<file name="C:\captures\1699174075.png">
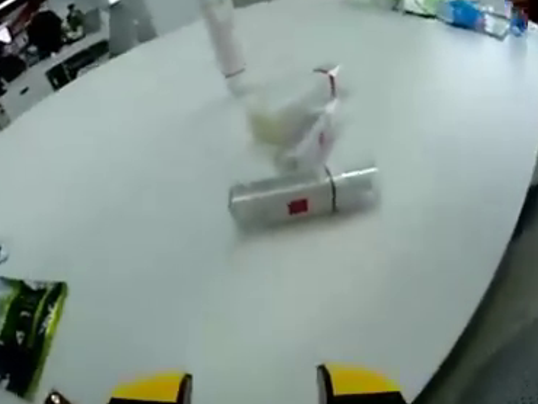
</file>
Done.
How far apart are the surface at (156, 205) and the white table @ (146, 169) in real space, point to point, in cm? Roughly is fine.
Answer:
around 7 centimetres
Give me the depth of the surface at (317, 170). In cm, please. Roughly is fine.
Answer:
around 24 centimetres
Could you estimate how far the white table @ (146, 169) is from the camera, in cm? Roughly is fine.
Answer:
around 34 centimetres
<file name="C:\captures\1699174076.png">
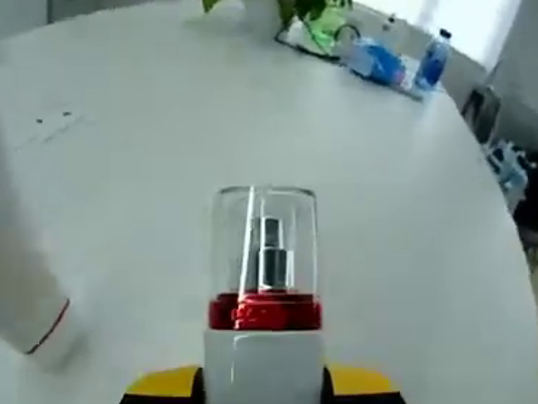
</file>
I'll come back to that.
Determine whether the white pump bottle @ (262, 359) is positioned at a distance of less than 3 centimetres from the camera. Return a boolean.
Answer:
false
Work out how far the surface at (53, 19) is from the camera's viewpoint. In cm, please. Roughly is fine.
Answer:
around 220 centimetres
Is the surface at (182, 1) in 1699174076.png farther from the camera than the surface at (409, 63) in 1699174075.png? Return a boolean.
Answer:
true
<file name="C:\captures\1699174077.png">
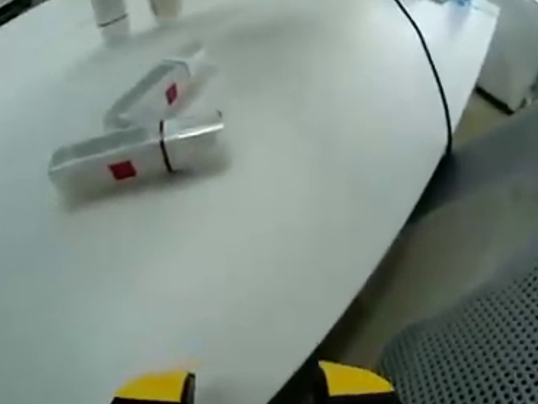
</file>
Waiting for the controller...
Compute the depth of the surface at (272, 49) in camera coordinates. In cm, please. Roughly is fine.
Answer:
around 31 centimetres
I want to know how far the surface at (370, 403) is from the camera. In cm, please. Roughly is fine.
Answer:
around 7 centimetres
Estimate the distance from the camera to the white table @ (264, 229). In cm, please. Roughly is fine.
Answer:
around 18 centimetres
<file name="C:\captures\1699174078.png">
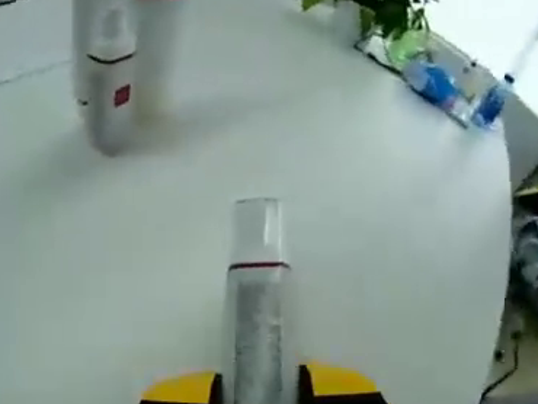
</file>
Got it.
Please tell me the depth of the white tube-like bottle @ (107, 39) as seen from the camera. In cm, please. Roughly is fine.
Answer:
around 16 centimetres
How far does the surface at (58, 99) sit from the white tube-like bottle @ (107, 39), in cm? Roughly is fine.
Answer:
around 15 centimetres
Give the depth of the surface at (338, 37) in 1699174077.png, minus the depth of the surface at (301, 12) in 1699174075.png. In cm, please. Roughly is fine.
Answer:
-53 centimetres
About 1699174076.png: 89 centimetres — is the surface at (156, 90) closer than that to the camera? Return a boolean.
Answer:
true
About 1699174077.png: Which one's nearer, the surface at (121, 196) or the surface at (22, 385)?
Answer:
the surface at (22, 385)
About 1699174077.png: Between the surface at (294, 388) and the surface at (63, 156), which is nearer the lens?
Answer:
the surface at (294, 388)
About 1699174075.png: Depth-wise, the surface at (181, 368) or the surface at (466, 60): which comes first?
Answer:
the surface at (181, 368)
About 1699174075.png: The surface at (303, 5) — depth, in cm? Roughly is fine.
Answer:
around 100 centimetres
